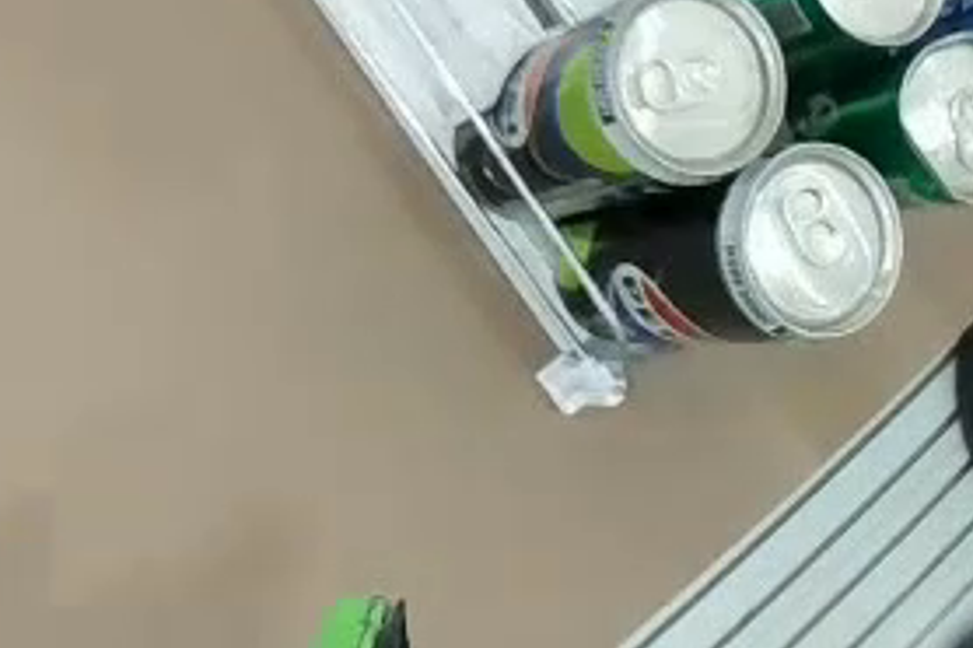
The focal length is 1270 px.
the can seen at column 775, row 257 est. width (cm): 4
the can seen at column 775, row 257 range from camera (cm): 34
